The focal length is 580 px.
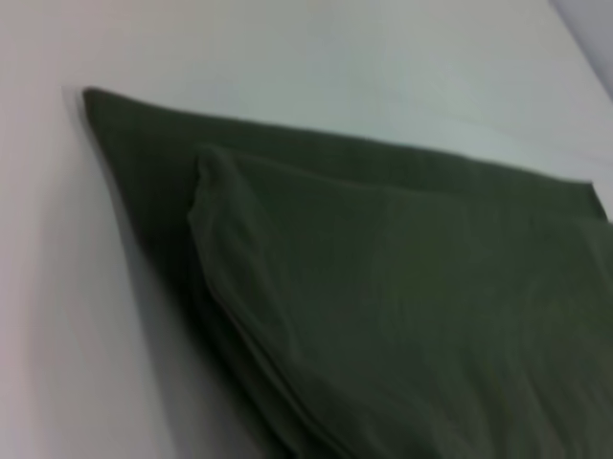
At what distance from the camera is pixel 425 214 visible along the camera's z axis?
15.34 inches

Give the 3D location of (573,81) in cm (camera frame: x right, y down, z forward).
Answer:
(36.3, -20.2, 78.4)

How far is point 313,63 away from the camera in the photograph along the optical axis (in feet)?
1.331

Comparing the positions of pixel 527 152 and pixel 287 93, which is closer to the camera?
pixel 287 93

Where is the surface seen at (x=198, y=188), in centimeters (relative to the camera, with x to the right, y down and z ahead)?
(-4.9, -2.1, 28.0)

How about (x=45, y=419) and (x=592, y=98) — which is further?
(x=592, y=98)

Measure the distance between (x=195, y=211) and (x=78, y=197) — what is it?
5.2 centimetres

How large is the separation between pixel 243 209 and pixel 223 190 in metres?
0.014

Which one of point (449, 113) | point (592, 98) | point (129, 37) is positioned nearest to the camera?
point (129, 37)

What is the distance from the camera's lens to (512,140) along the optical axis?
553 millimetres

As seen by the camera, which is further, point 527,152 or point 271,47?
point 527,152

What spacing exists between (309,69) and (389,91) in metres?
0.083

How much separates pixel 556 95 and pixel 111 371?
2.154 ft

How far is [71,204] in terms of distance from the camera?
0.238m

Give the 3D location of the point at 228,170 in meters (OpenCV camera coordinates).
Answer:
(-0.036, -0.032, 0.296)

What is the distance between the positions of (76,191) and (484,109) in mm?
416

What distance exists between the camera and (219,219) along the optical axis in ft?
0.906

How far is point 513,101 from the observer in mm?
606

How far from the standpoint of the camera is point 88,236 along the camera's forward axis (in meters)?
0.235

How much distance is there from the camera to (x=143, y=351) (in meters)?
0.226

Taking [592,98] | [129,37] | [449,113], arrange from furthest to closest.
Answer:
[592,98], [449,113], [129,37]

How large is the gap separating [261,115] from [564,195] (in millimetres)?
349

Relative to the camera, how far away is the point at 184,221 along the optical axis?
10.52 inches
